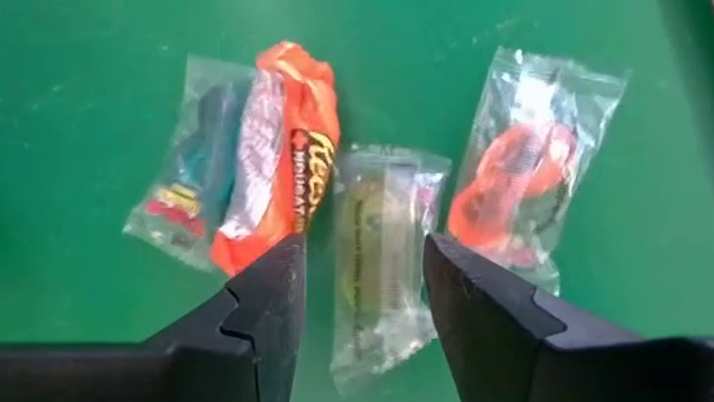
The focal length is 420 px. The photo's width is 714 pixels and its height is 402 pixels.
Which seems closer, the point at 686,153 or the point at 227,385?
the point at 227,385

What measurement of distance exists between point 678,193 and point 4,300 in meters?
0.24

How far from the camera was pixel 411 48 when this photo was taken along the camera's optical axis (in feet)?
0.48

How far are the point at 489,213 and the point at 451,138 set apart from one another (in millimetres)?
28

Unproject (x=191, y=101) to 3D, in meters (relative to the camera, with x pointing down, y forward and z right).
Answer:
(-0.037, 0.153, -0.062)

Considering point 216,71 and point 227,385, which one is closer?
point 227,385

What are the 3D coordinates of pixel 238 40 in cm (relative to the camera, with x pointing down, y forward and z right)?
(-6.1, 15.5, -4.5)

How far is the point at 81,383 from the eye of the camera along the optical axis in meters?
0.04

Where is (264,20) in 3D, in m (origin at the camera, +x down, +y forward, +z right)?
(-0.068, 0.155, -0.035)

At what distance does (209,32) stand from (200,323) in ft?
0.43

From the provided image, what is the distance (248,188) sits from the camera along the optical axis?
127 millimetres

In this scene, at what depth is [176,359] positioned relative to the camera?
0.117ft

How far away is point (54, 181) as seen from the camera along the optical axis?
15.9cm

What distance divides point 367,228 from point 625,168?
0.08m

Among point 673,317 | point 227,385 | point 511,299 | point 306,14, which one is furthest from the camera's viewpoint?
point 306,14

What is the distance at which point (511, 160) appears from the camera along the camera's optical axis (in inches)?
5.29

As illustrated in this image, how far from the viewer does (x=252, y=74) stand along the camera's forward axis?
0.15 metres

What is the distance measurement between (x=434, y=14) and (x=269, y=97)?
66 mm

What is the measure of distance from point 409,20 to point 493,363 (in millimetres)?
118

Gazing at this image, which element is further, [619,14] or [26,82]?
[26,82]

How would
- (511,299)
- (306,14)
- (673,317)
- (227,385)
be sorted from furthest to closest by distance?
(306,14) > (673,317) > (511,299) > (227,385)

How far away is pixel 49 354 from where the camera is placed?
0.03 metres

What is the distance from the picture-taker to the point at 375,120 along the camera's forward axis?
0.15 m
